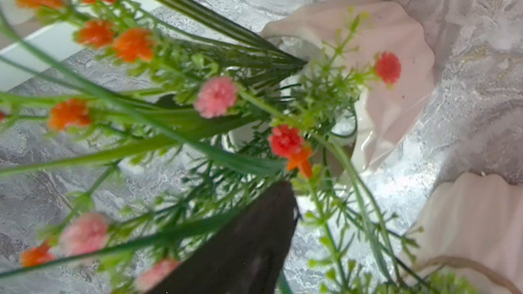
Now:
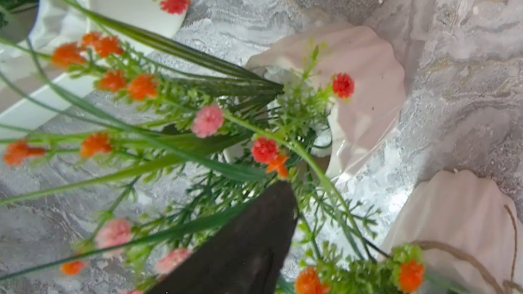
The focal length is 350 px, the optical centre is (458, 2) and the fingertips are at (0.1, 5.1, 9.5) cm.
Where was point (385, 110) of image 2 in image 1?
[414, 100]
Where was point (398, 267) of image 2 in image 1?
out of view
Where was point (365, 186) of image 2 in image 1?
[378, 180]
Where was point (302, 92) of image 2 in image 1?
[331, 70]
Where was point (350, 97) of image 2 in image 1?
[395, 83]
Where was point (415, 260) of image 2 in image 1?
out of view
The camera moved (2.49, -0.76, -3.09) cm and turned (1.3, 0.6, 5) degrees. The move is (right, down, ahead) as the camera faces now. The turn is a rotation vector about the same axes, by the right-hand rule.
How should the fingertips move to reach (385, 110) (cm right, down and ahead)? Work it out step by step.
In image 1: (414, 100)
Lens distortion: small
Without the rotation = (414, 100) rotated by (-1.3, -0.6, -5) degrees = (419, 112)
Disparity in x = 419 − 385 = 34 px
Pixels from centre = 419 − 458 = -39 px
Depth = (focal length × move right − pixels from centre × move ahead) ÷ disparity = (350 × 2.49 − (-39) × (-3.09)) ÷ 34 = (871.5 − 120.51) ÷ 34 = 750.99 ÷ 34 = 22.1 cm
Right of the camera ≈ -4.6 cm
Down from the camera ≈ 6.4 cm
Offset = (right, down, depth) − fingertips = (-4.6, 6.4, 22.1) − (0.1, 5.1, 9.5) = (-4.7, 1.3, 12.6) cm
Would closing now pinch that exact spot? no
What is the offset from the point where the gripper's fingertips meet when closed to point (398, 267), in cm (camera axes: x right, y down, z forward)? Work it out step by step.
In image 1: out of view, so can't triangulate
Depth by eye ≈ 12.2 cm
Right of the camera ≈ -2.1 cm
Down from the camera ≈ 8.6 cm
Offset = (right, down, depth) − fingertips = (-2.1, 8.6, 12.2) − (0.1, 5.1, 9.5) = (-2.2, 3.5, 2.7) cm
Would closing now pinch that exact spot? no
